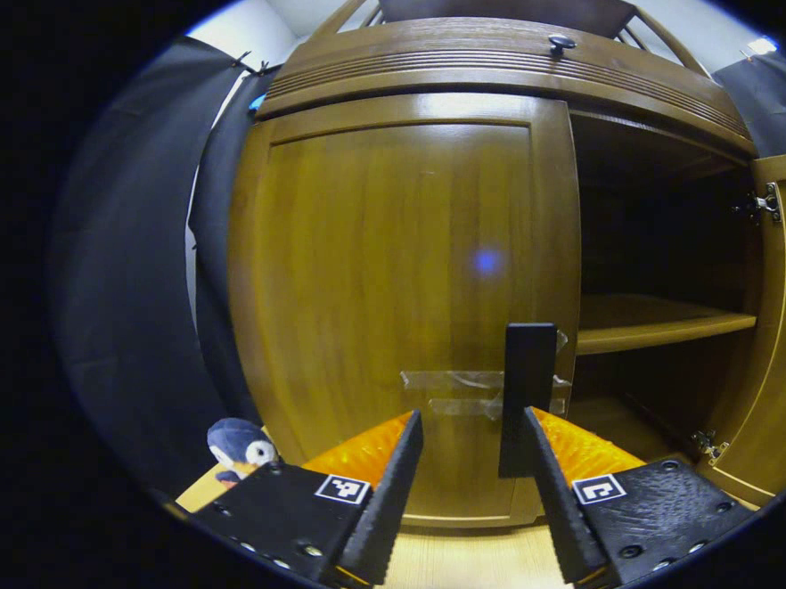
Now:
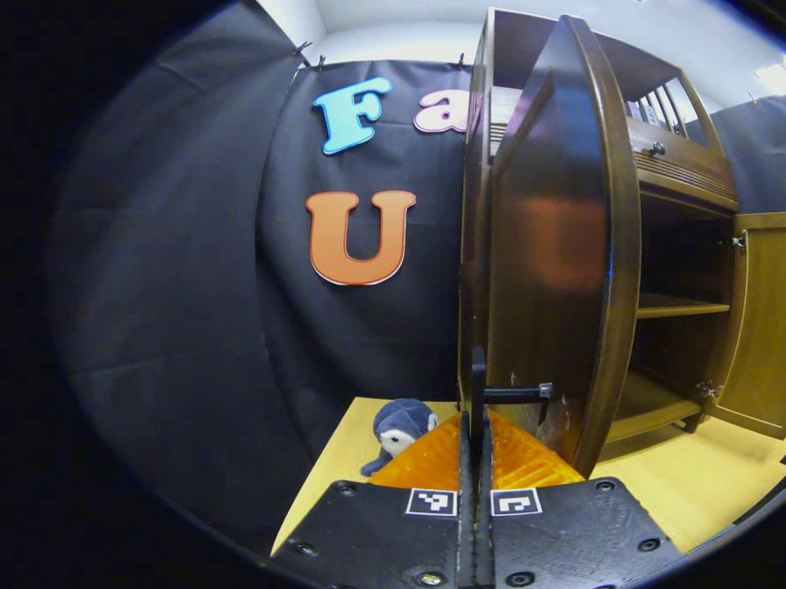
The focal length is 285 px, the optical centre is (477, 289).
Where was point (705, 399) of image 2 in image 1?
[701, 456]
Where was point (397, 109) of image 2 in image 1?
hidden
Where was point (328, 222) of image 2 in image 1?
hidden
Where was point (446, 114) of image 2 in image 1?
hidden
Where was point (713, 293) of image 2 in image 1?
[729, 294]
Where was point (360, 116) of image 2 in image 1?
hidden
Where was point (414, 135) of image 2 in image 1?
hidden
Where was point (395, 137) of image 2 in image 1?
hidden
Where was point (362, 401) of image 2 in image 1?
hidden
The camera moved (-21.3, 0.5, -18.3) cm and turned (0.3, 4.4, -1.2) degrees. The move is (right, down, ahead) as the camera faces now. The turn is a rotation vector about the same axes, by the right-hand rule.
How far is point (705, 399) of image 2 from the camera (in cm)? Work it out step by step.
Same point in image 1: (701, 456)
Lens distortion: too large to triangulate
Depth by eye: about 44.2 cm
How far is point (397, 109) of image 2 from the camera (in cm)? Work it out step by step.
Same point in image 1: hidden, so can't triangulate
Depth by eye: about 68.6 cm
